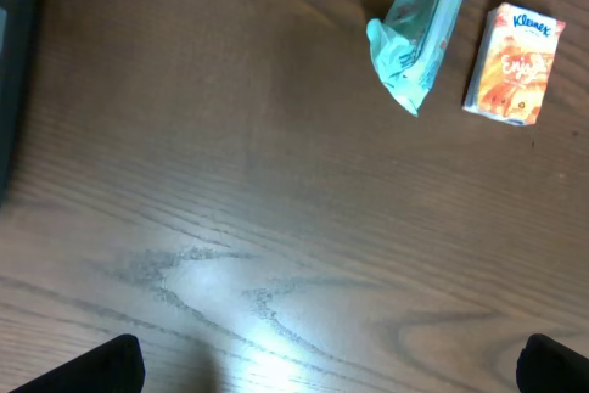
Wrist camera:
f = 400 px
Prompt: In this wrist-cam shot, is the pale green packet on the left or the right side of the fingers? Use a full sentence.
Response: With respect to the fingers, the pale green packet is located on the right.

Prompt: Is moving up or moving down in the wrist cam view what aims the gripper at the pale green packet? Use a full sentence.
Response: For the fingers to point right at the pale green packet, the wrist-cam view says move up.

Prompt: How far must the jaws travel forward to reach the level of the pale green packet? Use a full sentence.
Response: The forward distance from the fingertips along the approach axis to the pale green packet is 221 millimeters.

